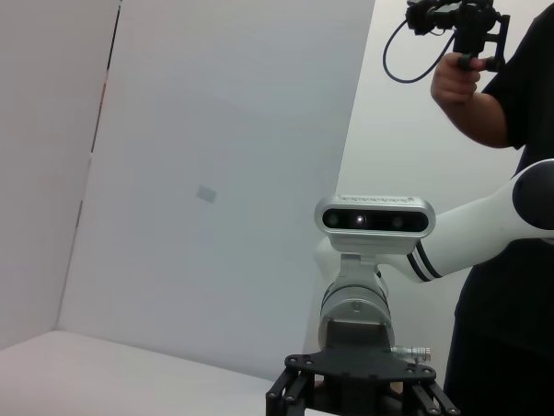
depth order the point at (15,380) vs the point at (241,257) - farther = point at (241,257)
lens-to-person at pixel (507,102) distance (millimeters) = 925
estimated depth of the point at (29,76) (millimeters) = 697
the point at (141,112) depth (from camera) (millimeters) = 886
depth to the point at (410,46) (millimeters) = 1707
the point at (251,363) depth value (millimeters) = 866
